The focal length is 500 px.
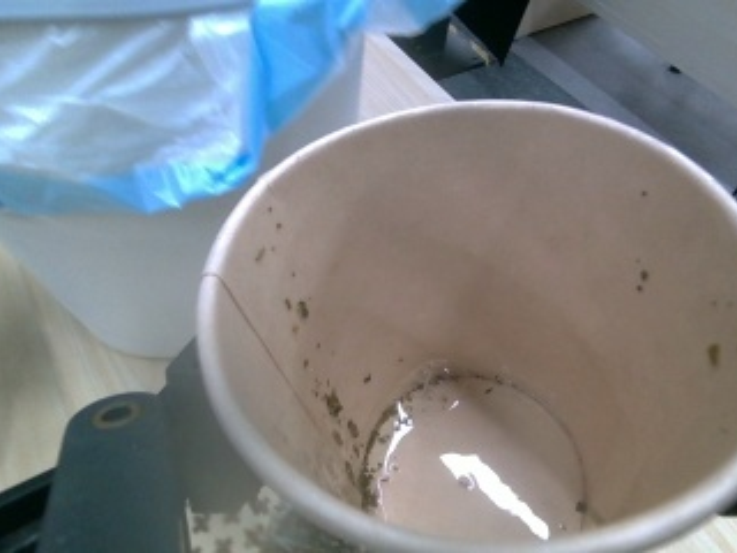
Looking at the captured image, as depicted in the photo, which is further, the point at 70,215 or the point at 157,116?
the point at 70,215

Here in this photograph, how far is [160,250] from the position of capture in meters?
0.241

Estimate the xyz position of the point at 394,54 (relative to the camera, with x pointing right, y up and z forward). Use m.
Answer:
(0.031, 0.251, 0.564)

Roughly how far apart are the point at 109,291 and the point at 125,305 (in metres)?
0.015

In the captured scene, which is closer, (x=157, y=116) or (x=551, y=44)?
(x=157, y=116)

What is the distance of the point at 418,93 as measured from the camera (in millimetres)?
527

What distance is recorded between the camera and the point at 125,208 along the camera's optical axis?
0.601 feet

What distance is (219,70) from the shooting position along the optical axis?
156 millimetres

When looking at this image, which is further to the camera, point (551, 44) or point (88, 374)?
point (551, 44)

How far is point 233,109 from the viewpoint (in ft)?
0.534

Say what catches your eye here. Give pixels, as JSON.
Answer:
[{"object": "cup", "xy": [500, 286]}]

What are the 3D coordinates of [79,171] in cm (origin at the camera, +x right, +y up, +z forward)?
(-9.4, 3.4, 17.1)

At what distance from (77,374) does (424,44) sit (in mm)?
1624

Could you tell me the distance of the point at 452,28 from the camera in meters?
1.753

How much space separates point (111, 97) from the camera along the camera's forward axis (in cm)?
15.7

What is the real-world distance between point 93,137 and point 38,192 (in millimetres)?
36

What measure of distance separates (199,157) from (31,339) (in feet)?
0.849

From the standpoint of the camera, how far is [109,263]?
0.812ft
